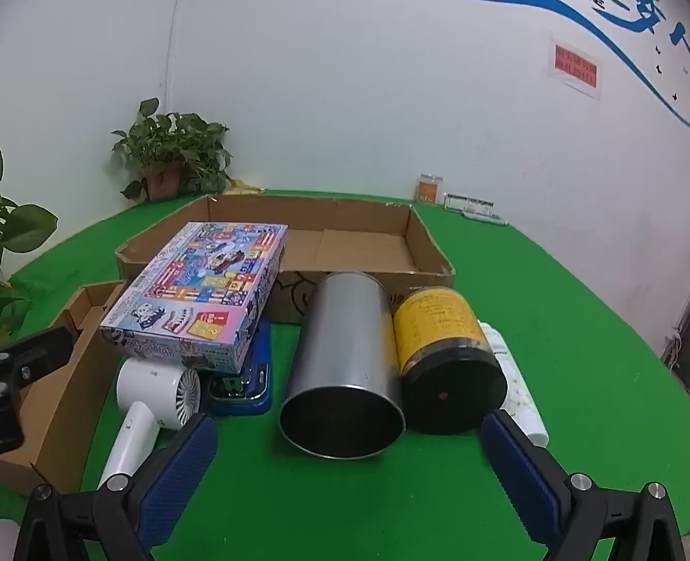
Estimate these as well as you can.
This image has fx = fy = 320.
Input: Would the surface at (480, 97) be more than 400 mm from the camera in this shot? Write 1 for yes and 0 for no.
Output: 1
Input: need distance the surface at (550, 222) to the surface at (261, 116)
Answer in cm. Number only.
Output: 128.4
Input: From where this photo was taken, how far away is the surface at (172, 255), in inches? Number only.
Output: 12.4
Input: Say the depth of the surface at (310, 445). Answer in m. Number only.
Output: 0.233
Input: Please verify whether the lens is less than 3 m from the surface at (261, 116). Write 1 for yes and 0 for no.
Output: 1
